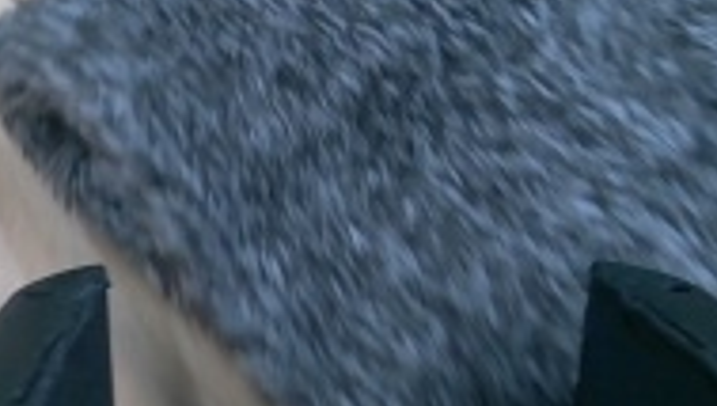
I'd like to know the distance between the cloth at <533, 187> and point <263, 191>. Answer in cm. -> 4.2 centimeters
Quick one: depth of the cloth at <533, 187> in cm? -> 12.7 centimeters
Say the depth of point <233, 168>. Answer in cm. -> 11.1 centimeters
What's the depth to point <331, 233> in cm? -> 11.2 centimeters
